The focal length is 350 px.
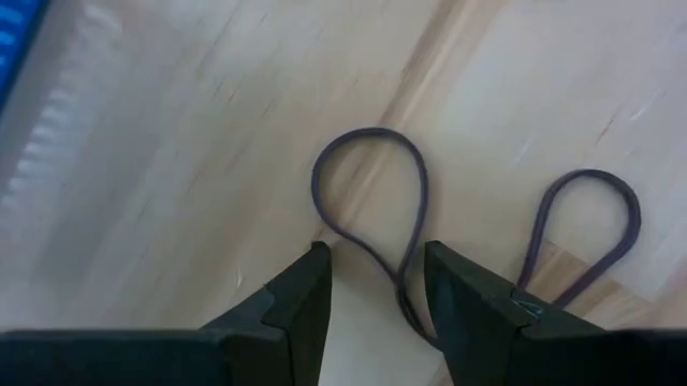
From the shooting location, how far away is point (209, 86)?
10.8cm

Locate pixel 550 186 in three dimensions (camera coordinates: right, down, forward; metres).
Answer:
(0.062, -0.003, 0.104)

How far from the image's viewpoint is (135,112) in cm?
11.0

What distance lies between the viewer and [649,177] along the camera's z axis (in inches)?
4.03

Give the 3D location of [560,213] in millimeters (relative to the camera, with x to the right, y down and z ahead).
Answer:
(65, 5, 105)

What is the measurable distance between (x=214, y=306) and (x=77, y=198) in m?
0.058

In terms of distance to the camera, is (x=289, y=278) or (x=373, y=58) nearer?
(x=289, y=278)

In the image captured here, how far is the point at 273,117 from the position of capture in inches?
4.24

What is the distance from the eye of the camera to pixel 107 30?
10.9 cm

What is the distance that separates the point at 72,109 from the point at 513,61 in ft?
0.456

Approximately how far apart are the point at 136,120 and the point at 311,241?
6.8 cm

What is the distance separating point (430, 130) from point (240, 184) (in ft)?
0.202

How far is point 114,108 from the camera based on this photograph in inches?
4.36

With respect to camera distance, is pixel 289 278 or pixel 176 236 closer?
pixel 289 278

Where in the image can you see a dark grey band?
(370, 209)

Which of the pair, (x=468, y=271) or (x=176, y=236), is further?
(x=176, y=236)

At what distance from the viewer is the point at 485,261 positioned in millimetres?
108

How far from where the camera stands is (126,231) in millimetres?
114
